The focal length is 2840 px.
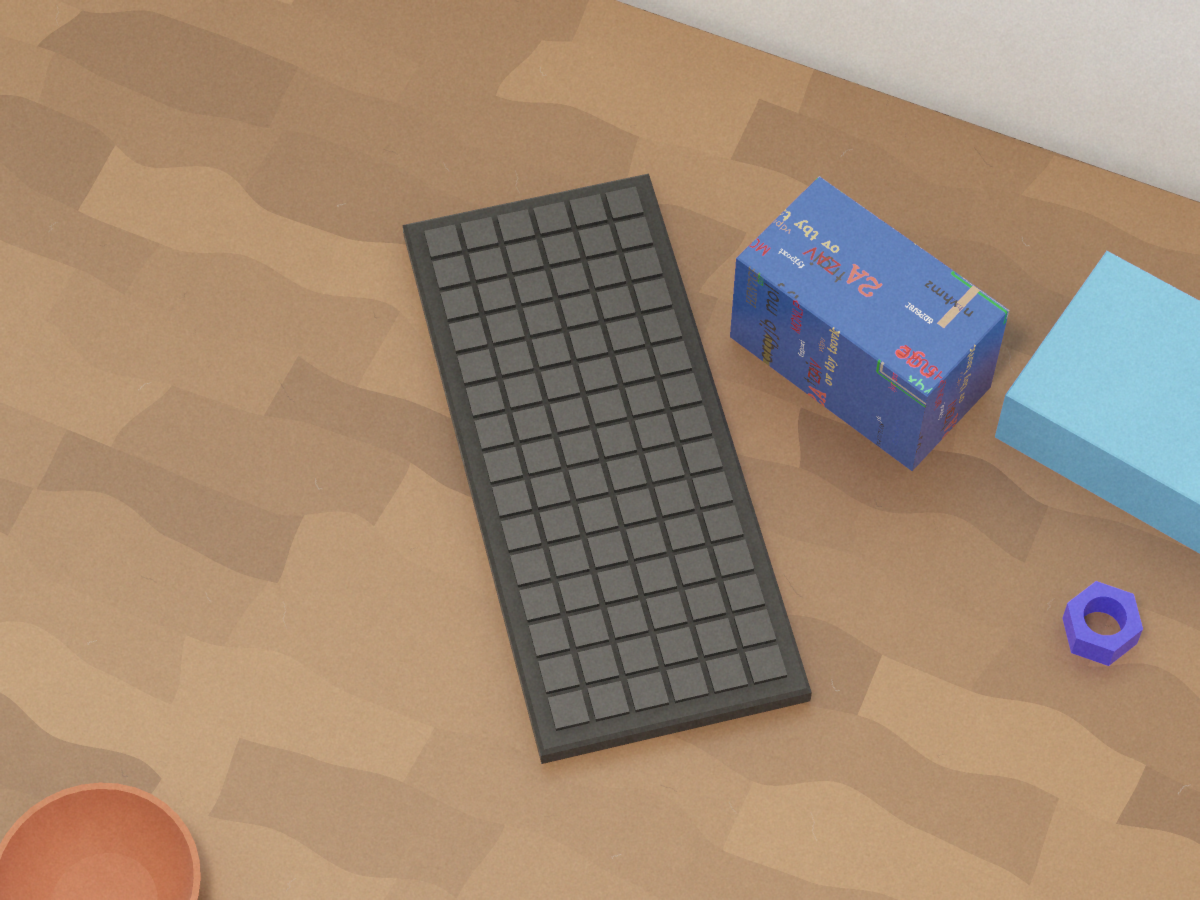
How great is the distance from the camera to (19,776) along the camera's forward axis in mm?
1319

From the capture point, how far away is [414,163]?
148.4 centimetres

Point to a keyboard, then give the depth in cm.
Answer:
(602,470), 137.7 cm

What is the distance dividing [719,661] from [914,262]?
21.5 cm

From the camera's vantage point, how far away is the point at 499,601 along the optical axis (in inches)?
53.40

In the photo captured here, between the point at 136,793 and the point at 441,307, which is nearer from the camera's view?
the point at 136,793

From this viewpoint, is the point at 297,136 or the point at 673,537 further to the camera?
the point at 297,136

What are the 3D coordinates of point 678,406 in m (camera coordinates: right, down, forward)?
(0.039, -0.021, 1.396)

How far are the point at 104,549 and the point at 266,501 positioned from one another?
0.267ft

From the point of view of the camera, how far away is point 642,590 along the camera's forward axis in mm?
1350

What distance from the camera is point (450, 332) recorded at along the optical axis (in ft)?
4.651

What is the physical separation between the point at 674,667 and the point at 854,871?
0.414 feet

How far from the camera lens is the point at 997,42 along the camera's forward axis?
144.6cm

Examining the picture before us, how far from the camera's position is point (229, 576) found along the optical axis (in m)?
1.369

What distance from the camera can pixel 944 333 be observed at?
1.347m

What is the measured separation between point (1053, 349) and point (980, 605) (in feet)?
0.427

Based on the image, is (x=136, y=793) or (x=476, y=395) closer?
(x=136, y=793)

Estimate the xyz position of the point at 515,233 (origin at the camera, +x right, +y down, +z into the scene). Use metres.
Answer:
(-0.043, -0.110, 1.443)
